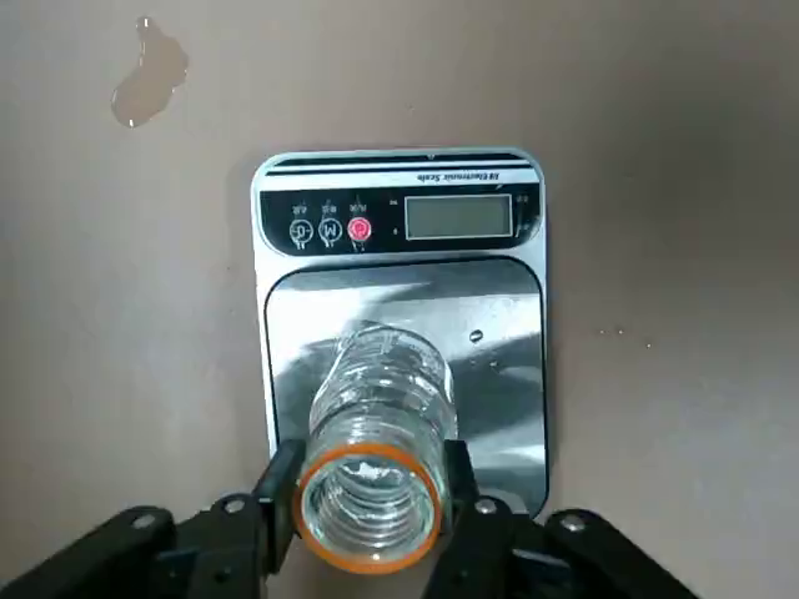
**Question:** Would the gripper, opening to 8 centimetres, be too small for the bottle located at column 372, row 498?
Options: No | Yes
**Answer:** No

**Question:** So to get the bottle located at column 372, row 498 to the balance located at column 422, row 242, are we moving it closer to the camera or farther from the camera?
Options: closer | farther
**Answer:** farther

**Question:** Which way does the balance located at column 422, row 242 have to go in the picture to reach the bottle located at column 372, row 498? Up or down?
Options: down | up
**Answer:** down

